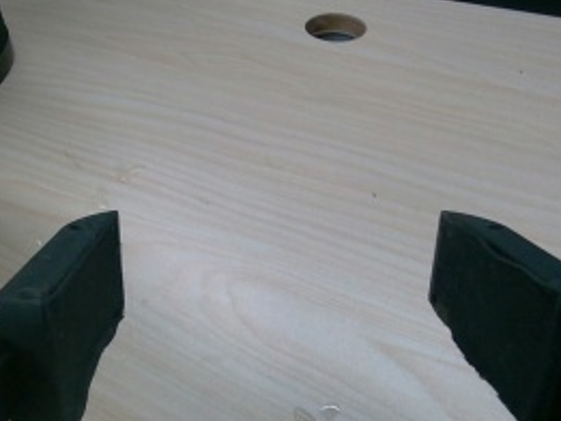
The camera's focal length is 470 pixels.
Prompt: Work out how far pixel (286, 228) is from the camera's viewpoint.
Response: It's 24.5 cm away.

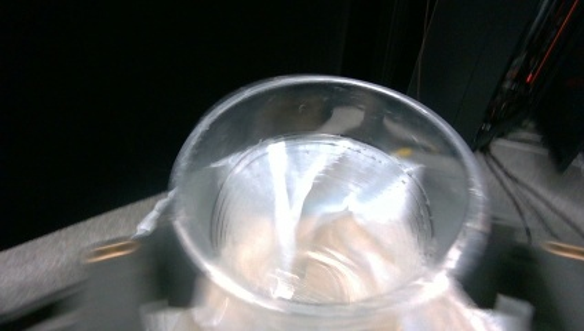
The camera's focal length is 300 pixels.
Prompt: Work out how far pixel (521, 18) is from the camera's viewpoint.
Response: It's 118.2 cm away.

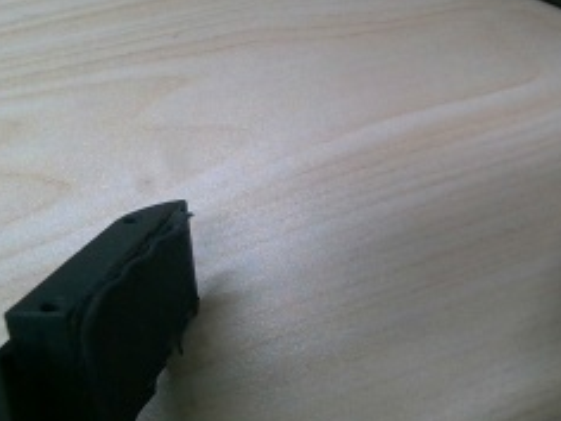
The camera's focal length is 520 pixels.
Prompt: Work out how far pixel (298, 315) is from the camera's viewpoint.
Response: It's 11.2 cm away.

